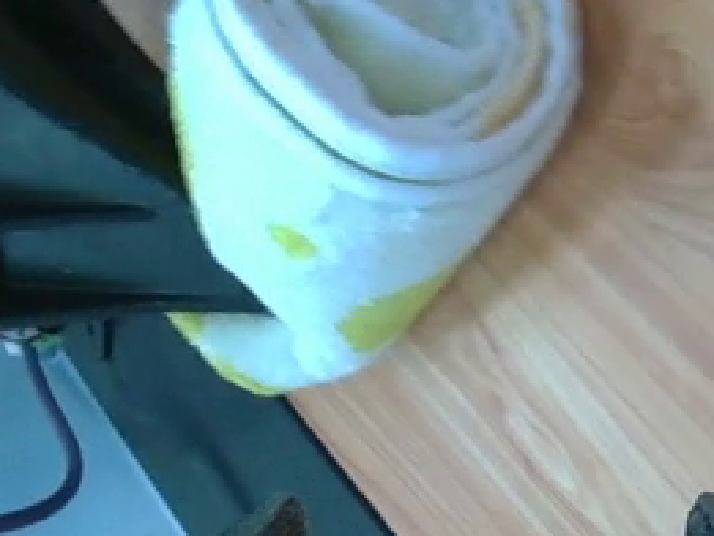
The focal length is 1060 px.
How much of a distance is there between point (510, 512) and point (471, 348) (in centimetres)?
4.1

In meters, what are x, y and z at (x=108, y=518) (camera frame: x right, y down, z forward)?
(-0.119, 0.122, 0.522)

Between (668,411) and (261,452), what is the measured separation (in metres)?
0.184

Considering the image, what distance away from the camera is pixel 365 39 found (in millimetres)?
172

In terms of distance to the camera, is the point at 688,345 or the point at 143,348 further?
the point at 143,348

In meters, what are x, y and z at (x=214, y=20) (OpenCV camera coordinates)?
(-0.020, -0.036, 0.166)

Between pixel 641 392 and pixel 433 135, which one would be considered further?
pixel 641 392

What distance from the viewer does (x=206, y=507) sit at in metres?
0.401

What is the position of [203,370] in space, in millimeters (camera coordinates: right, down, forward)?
(-51, 36, 371)

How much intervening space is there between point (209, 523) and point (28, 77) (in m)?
0.222

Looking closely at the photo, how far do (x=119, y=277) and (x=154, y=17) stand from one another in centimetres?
11.4

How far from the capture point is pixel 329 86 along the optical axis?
0.163 m

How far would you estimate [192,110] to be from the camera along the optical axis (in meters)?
0.180

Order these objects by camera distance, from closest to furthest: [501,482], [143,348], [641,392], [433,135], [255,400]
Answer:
[433,135] → [641,392] → [501,482] → [255,400] → [143,348]

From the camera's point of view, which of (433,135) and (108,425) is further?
(108,425)

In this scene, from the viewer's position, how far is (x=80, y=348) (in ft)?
1.546

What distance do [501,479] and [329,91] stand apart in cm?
11.7

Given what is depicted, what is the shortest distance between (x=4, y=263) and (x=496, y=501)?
125mm

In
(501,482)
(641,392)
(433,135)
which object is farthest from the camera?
(501,482)

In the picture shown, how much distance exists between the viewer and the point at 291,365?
9.62 inches

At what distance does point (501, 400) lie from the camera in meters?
0.236

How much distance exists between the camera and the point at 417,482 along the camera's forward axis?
0.278 metres

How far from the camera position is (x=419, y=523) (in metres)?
0.283
